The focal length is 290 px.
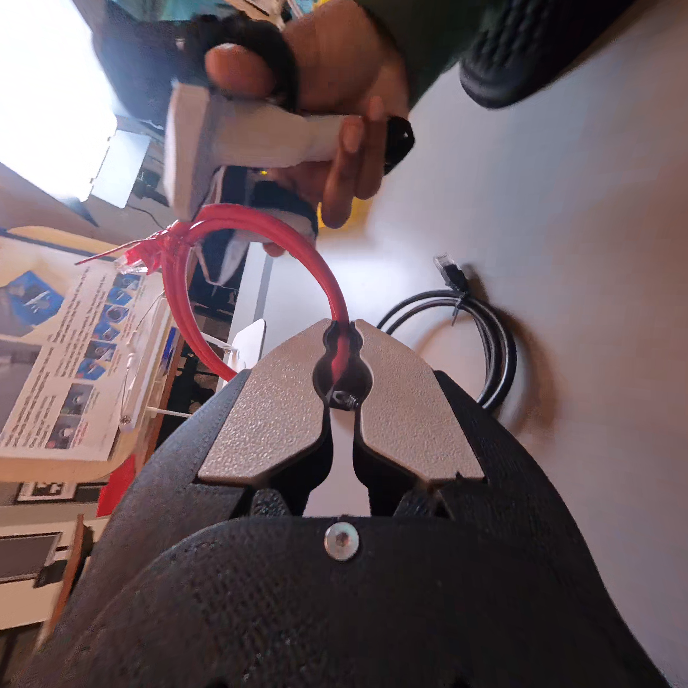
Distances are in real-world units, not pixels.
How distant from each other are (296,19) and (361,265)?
0.207 metres

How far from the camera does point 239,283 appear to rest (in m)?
2.231

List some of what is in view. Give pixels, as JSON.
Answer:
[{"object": "coiled red ethernet cord", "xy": [260, 238]}, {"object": "coiled black ethernet cord", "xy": [495, 335]}]

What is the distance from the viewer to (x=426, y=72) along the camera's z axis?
0.183 m

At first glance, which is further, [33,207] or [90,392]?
[33,207]

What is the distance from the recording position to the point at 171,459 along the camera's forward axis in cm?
6.7

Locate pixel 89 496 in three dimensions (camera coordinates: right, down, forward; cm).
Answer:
(-191.8, 114.6, 217.5)

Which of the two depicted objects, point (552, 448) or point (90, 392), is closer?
point (552, 448)

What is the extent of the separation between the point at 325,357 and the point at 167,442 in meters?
0.052

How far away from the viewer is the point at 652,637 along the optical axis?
0.112m

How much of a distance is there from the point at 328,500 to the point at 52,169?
2.448ft

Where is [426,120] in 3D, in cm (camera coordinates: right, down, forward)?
(9.0, -24.6, 31.7)

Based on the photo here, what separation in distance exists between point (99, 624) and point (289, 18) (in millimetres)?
1258

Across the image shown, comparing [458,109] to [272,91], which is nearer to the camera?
[272,91]

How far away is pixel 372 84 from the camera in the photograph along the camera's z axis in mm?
171

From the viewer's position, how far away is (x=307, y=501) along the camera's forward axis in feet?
0.957

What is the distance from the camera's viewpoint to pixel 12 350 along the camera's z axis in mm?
370

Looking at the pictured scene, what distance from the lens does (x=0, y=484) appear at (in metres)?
1.884
